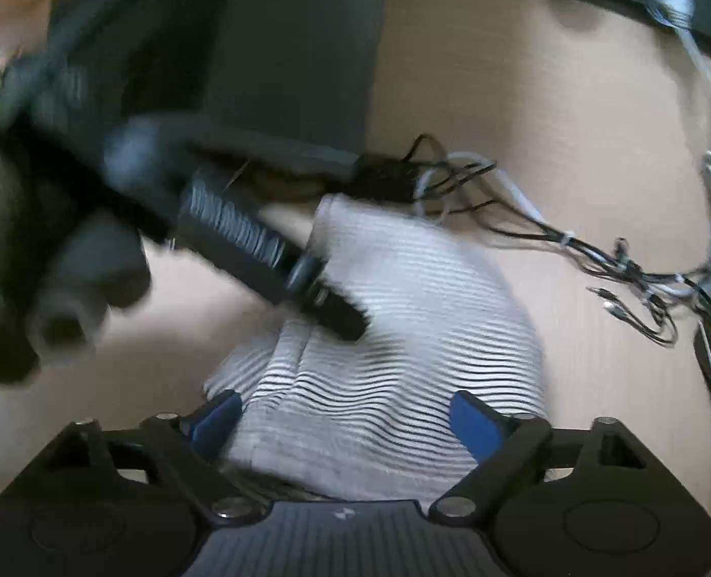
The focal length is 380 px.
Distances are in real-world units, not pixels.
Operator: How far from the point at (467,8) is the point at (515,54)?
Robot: 7.5 cm
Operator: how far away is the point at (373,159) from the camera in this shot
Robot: 48.4 cm
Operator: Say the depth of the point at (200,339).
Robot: 27.3 cm
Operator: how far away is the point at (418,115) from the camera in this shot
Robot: 44.3 cm
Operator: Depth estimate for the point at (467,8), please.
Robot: 33.8 cm
